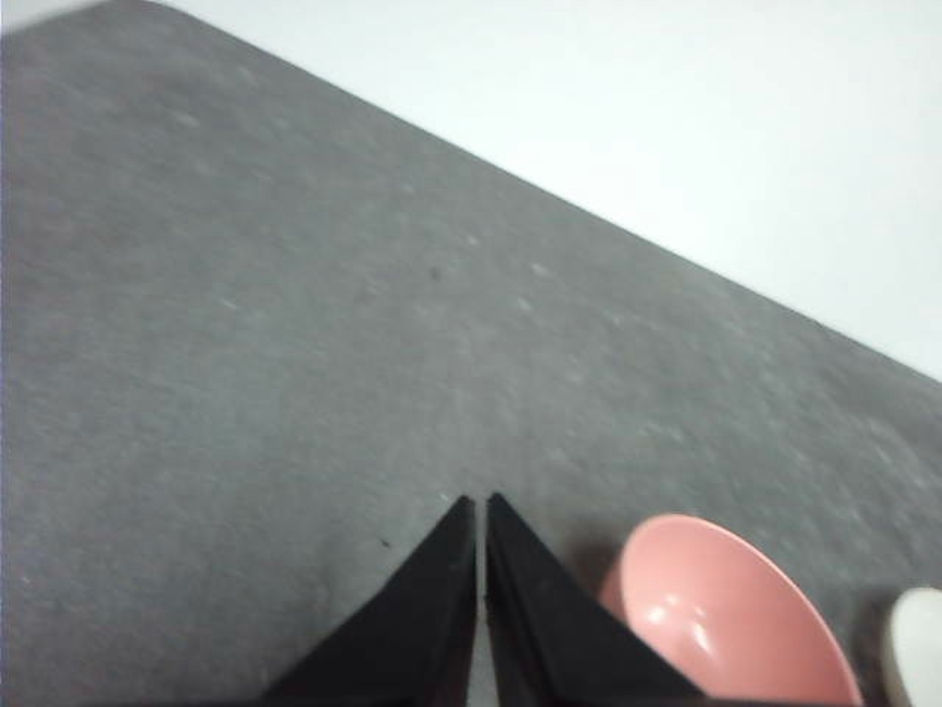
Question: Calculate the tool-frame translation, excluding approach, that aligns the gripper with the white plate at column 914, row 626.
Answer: Right by 0.271 metres, down by 0.237 metres

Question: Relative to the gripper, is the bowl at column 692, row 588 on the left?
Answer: No

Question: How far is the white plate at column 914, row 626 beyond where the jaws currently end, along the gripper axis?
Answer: Approximately 0.230 metres

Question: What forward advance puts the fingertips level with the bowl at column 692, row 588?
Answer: Approximately 0.163 metres

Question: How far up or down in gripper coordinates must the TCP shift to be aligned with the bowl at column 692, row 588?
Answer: Down by 0.151 metres

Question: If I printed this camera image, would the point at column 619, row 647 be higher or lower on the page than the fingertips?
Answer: Lower

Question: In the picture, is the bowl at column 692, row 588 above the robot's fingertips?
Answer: No

